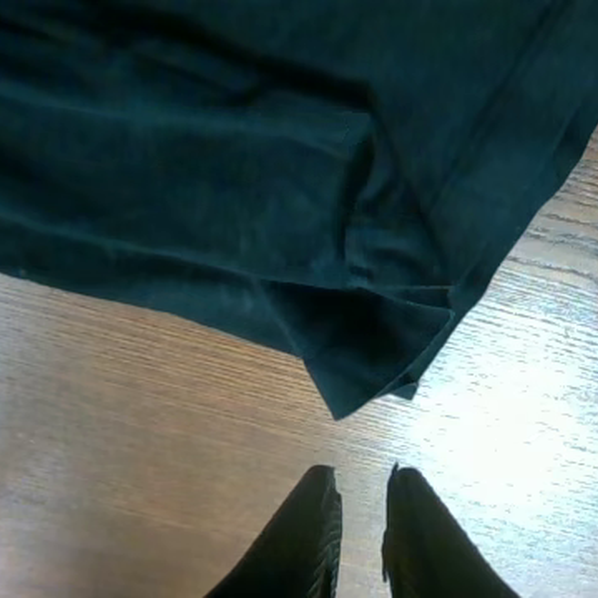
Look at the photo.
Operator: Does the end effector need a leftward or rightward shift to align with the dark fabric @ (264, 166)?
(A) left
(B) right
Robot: A
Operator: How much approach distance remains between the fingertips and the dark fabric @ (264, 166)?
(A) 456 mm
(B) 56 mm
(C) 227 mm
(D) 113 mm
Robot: D
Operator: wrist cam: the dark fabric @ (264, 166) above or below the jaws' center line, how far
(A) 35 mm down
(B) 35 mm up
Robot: B
